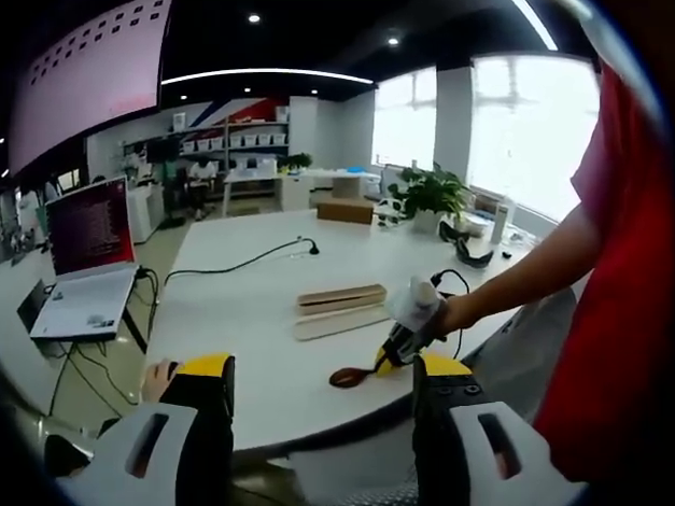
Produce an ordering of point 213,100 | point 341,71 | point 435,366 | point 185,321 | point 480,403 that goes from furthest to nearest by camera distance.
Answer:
point 213,100, point 341,71, point 185,321, point 435,366, point 480,403

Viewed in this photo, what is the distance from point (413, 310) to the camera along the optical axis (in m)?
0.297

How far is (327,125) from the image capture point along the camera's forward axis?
18.327 ft

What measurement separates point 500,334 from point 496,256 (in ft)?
1.921

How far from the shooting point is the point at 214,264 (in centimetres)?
71.5

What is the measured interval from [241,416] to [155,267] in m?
2.724

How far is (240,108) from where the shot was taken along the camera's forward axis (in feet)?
15.520

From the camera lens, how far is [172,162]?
10.394ft

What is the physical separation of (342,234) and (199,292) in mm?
670

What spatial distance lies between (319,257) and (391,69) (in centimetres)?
450.5

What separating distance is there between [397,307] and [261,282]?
45.2 cm

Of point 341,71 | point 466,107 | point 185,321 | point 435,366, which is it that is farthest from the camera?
point 341,71

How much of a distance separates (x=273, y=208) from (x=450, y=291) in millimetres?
3771

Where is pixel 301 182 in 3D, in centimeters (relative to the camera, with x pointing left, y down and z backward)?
(51.5, -102.5, -317.1)

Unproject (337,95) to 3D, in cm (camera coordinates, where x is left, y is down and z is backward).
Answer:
(-1.8, -446.2, -532.0)

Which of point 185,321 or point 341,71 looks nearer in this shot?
point 185,321

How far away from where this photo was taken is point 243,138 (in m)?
4.892

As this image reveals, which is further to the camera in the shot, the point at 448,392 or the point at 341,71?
the point at 341,71

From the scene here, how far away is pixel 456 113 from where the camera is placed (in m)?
2.350

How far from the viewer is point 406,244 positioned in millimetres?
970

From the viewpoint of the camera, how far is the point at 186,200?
3.875 metres

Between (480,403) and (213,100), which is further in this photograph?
(213,100)

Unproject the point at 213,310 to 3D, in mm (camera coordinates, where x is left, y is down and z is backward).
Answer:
(315, 147, -505)
